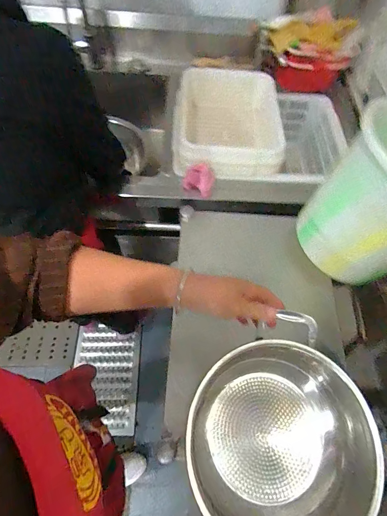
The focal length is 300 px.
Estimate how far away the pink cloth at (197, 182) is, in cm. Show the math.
Endpoints: (204, 162), (190, 190)
Physical size ≈ 8.6 cm
Size in pixels = √((204 − 190)² + (190 − 162)²) = 31 px
Distance from the camera = focal length × physical size ÷ size in pixels = 300 × 8.6 ÷ 31 = 83.2 cm
